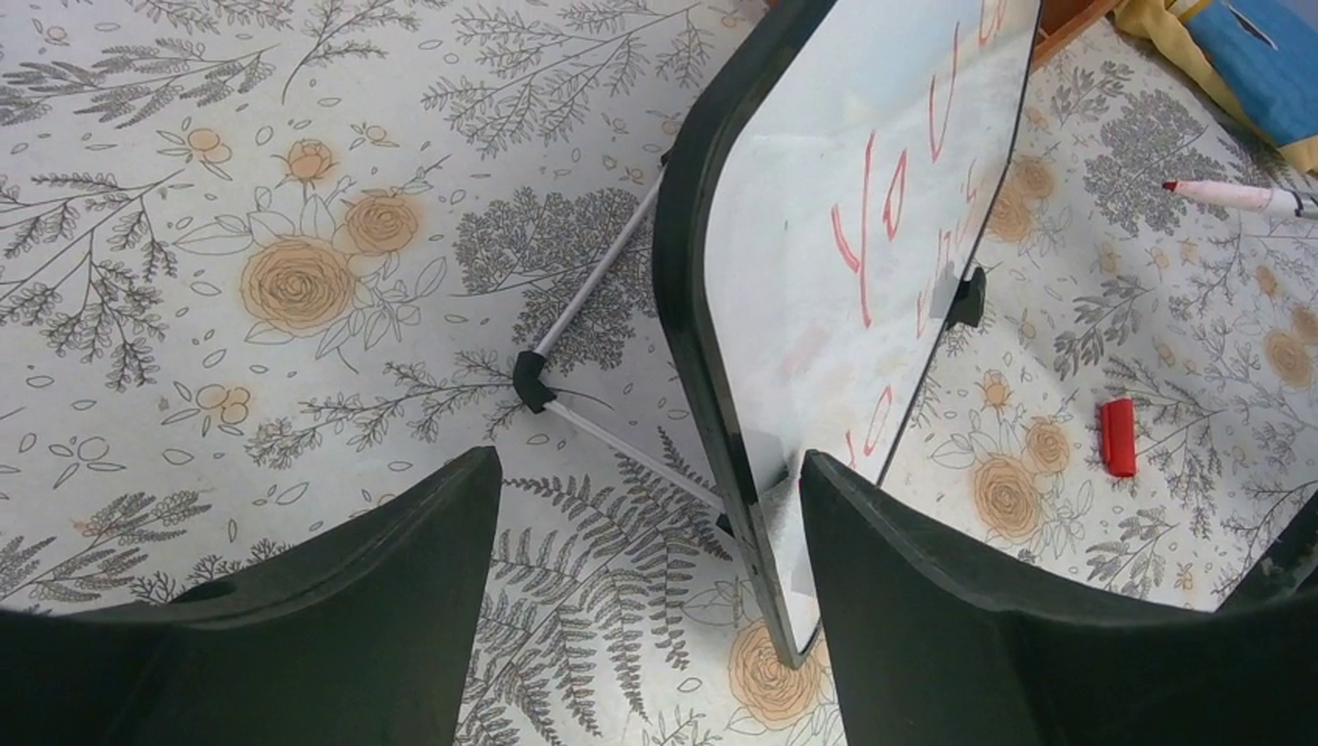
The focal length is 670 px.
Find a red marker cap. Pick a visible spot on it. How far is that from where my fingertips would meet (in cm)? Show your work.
Where the fingertips would meet: pixel (652, 464), depth ≈ 14.9 cm
Red marker cap: pixel (1118, 411), depth ≈ 34.6 cm
Forward = object depth − fingertip depth = 34.6 − 14.9 = 19.7 cm
Right of the fingertips ≈ 24.1 cm
Down from the fingertips ≈ -0.3 cm
Straight-line distance = √(forward² + right² + down²) = √(19.7² + 24.1² + (-0.3)²) = 31.1 cm
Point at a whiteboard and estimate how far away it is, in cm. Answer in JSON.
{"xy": [863, 170], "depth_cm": 13.4}
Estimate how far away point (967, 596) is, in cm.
7.2
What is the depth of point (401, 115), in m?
0.288
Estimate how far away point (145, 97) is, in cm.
25.8
